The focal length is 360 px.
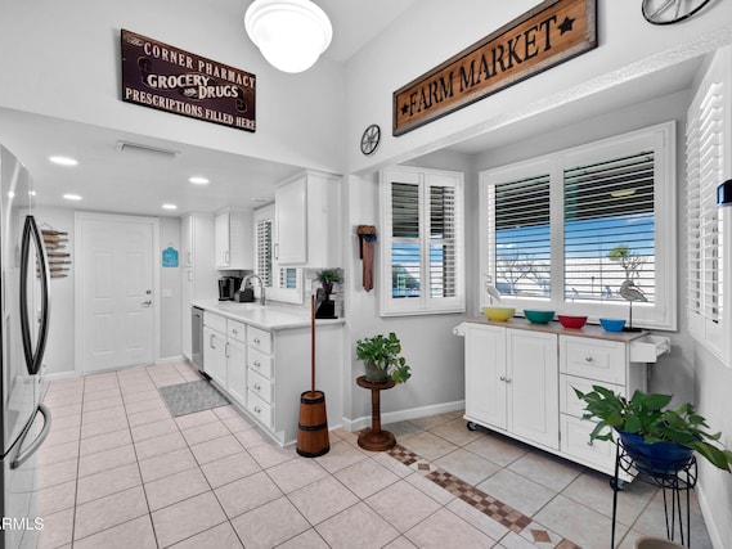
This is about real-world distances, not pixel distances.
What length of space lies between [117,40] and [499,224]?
3121mm

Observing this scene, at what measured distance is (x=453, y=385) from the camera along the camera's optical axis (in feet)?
11.4

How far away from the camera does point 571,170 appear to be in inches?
113

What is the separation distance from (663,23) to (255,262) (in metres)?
4.37

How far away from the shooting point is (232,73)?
246 cm

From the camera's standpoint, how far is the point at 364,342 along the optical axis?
9.75 feet

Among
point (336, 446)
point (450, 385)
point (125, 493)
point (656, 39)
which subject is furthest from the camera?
point (450, 385)

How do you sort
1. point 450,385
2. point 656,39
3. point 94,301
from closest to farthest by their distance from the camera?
point 656,39 < point 450,385 < point 94,301

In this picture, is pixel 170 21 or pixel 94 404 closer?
pixel 170 21

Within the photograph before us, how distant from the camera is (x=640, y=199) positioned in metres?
2.53

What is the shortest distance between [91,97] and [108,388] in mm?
3458

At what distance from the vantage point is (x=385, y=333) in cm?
317

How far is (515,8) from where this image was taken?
1.77 m

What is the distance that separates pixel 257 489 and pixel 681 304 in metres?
2.94

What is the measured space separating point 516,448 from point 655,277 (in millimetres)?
1560

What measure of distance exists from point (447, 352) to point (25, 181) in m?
3.13

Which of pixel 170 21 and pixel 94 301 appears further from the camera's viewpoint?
pixel 94 301

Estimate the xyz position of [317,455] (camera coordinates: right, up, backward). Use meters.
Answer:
(-0.35, -1.31, -2.61)

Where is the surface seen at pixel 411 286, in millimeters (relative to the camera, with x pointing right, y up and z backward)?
(408, -107, -3281)

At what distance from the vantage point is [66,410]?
3.48m

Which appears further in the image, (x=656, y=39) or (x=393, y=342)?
(x=393, y=342)

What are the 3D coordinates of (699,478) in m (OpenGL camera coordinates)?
(1.96, -1.20, -2.14)

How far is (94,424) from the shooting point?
3167mm
